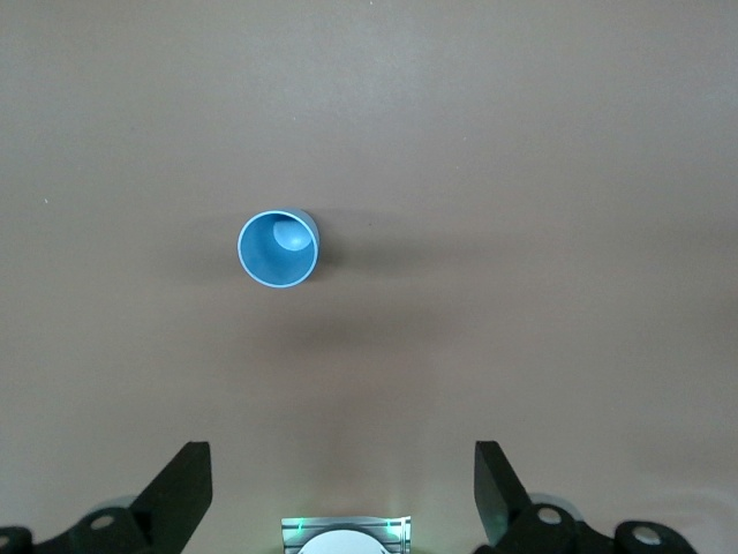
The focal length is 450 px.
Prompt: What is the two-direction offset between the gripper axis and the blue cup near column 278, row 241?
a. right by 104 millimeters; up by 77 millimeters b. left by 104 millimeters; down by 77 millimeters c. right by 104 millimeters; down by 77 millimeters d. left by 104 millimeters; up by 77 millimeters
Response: d

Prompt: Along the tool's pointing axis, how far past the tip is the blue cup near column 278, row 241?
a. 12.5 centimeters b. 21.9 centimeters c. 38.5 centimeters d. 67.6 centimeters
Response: c

